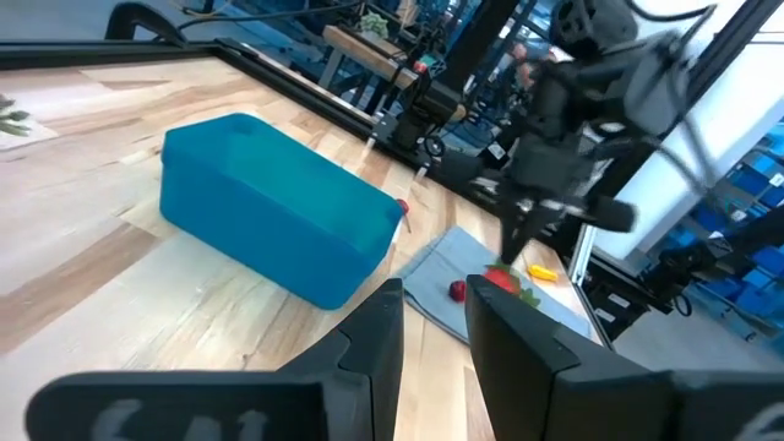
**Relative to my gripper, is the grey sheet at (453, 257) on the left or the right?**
Right.

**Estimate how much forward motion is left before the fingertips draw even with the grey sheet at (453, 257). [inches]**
14.5 in.

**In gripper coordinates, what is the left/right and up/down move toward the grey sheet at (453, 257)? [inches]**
Right by 2.4 in; down by 6.2 in.

